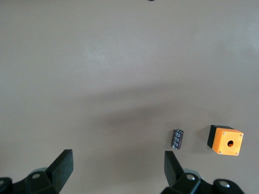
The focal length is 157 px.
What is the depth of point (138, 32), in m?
0.483
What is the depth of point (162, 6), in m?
0.477
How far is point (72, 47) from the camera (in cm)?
47.5
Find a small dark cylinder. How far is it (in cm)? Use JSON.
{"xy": [177, 139], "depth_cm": 52.5}
